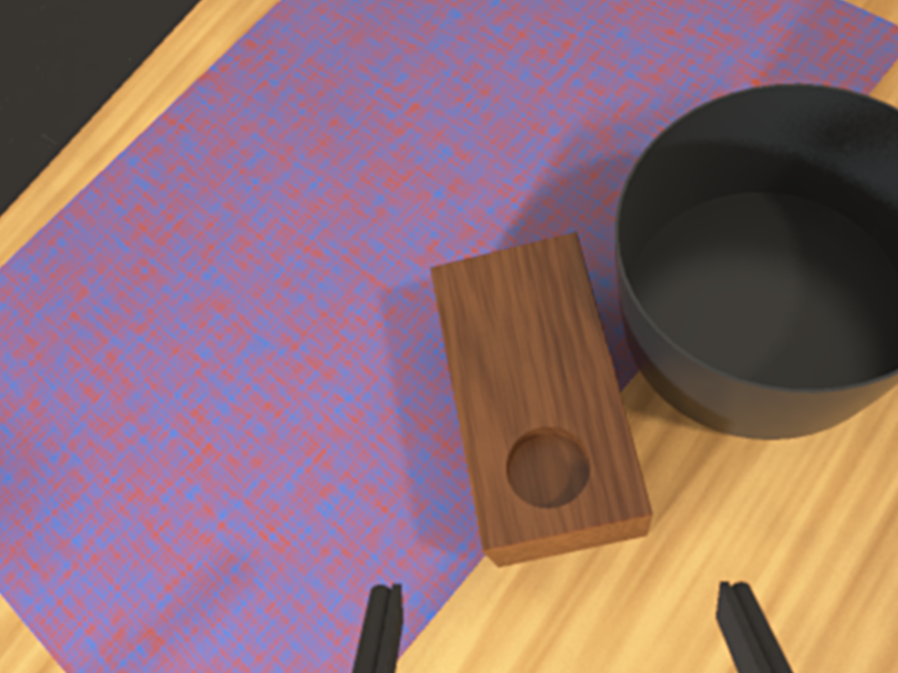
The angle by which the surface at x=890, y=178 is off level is 87°.
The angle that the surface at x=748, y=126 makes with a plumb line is 2°.
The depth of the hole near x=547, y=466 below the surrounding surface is 0.8cm.
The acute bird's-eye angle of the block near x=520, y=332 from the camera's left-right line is 80°.
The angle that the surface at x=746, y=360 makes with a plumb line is 90°.
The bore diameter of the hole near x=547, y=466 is 2.6cm.
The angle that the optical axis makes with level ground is 63°.
